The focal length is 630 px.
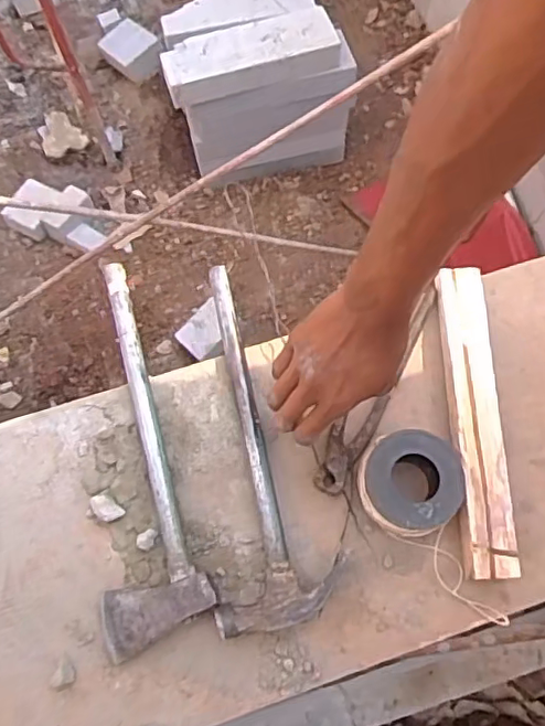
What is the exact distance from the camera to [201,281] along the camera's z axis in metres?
2.42

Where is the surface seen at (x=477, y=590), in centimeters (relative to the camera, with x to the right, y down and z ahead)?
(17.5, 19.4, 53.8)

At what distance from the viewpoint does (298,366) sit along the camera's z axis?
49.8 cm

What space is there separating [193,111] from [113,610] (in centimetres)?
196.8

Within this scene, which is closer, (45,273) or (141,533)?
(141,533)

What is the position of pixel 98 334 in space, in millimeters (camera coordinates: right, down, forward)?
(-638, -103, 2324)

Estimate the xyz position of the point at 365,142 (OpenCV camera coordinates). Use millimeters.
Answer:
(402, -948, 2717)

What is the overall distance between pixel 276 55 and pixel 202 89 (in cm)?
27.5

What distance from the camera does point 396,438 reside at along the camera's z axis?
0.55 meters

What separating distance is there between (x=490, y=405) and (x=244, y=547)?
0.26m

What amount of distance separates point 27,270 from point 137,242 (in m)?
0.51

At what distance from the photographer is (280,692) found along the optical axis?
520 mm

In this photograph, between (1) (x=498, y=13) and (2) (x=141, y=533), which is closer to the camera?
(1) (x=498, y=13)

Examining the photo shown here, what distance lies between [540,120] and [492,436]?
0.34 m

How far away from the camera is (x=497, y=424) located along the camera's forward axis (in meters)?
0.57

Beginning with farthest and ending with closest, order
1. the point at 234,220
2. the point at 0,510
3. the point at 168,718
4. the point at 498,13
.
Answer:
the point at 234,220 → the point at 0,510 → the point at 168,718 → the point at 498,13

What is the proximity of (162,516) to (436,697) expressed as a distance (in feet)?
5.17

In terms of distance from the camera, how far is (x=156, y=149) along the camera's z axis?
2.65m

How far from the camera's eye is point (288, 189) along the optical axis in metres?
2.59

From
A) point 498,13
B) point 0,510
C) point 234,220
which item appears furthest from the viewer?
point 234,220

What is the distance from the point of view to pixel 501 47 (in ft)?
0.85

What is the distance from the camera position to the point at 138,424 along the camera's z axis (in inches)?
22.56

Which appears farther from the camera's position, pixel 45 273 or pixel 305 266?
pixel 45 273
